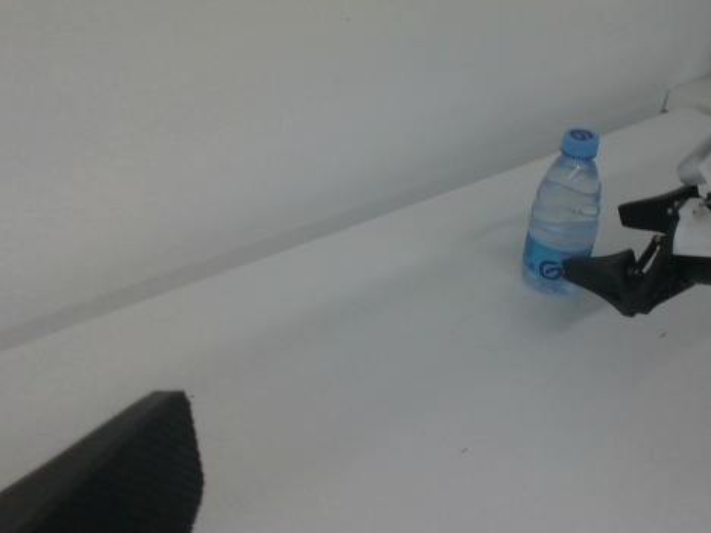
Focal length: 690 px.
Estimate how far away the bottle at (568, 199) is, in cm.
64.5
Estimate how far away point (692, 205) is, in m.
0.522
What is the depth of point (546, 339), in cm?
60.4
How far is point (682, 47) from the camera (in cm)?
99.2
